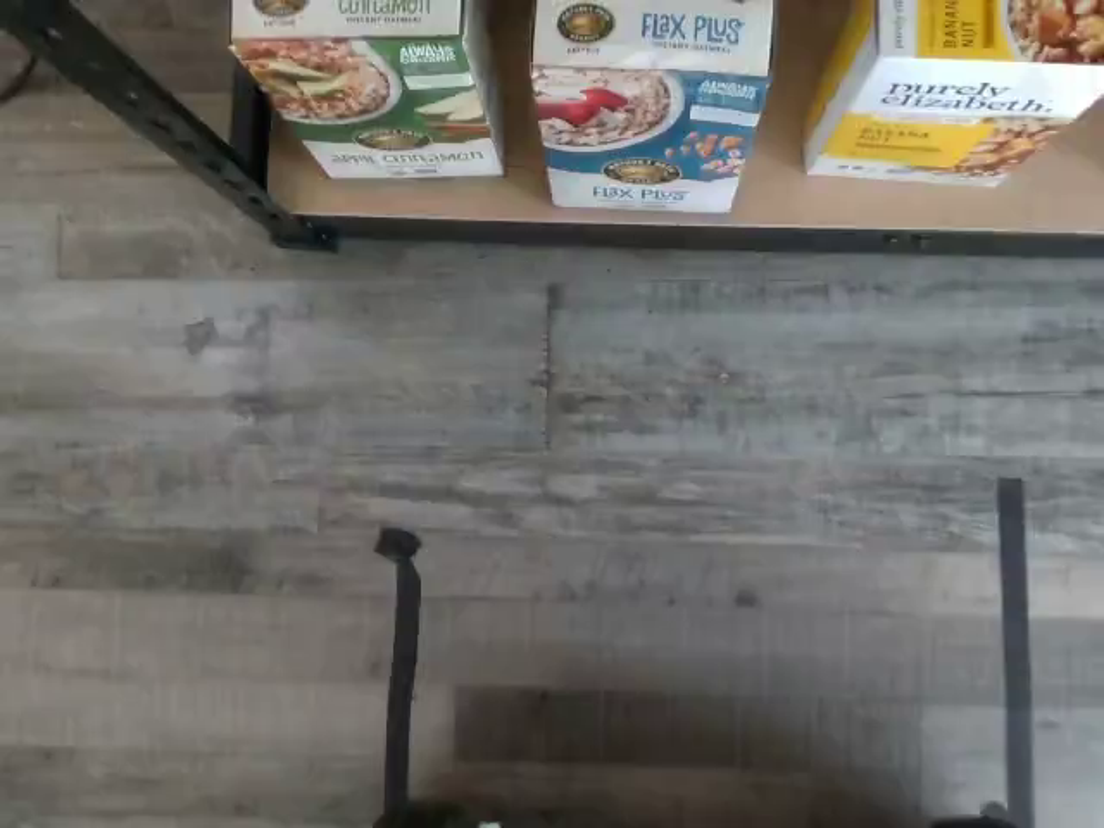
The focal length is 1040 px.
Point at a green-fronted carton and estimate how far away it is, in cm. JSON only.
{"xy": [366, 87], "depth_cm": 59.1}
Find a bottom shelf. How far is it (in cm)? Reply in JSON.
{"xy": [784, 194], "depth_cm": 73.4}
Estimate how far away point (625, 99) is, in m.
0.569
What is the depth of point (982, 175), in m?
0.696
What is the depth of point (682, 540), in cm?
79.6
